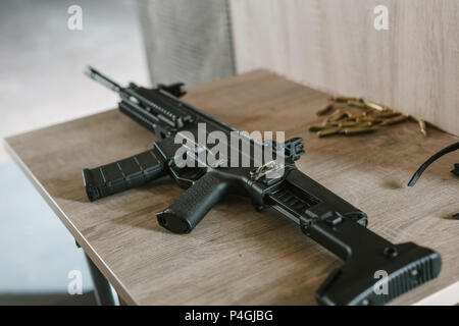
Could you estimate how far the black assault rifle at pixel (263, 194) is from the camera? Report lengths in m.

1.368 metres.

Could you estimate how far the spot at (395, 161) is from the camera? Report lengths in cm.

152.4 centimetres.

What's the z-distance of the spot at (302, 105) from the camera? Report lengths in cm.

184.0 centimetres.

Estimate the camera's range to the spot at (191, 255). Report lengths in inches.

51.9 inches.

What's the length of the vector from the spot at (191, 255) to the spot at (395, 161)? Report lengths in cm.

45.0 centimetres.

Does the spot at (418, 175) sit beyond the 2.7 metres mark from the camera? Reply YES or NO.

NO.

